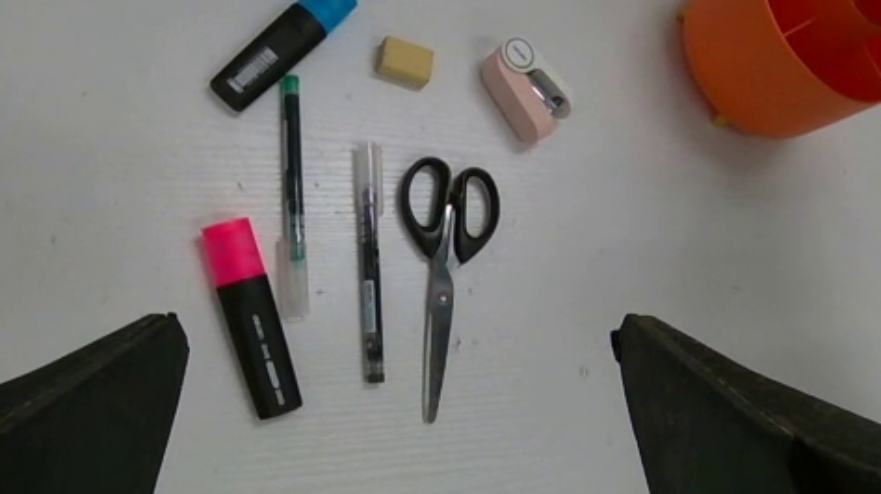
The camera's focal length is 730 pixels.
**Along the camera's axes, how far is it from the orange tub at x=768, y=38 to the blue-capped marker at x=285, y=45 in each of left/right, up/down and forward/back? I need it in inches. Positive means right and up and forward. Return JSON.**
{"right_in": -12.0, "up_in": -0.9, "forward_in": -2.3}

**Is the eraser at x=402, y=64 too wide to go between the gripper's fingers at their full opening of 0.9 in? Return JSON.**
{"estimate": true}

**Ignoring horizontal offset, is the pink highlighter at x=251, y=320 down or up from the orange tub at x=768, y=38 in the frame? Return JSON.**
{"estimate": "down"}

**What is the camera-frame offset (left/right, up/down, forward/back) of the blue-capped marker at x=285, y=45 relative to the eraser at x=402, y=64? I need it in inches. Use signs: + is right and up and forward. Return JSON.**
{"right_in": -2.6, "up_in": 0.1, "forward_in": -1.2}

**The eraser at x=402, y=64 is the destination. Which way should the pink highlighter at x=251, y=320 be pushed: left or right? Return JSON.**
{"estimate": "right"}

